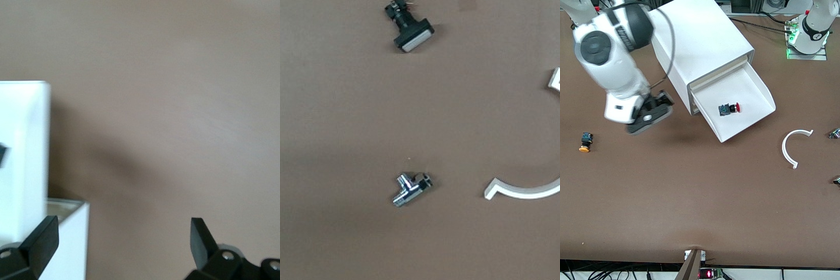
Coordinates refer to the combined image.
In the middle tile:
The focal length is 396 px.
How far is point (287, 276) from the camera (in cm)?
58.1
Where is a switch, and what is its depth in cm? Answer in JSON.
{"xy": [409, 30], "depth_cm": 48.9}
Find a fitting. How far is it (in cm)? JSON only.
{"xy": [411, 188], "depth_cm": 53.2}
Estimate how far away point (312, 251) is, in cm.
57.3
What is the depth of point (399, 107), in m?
0.534
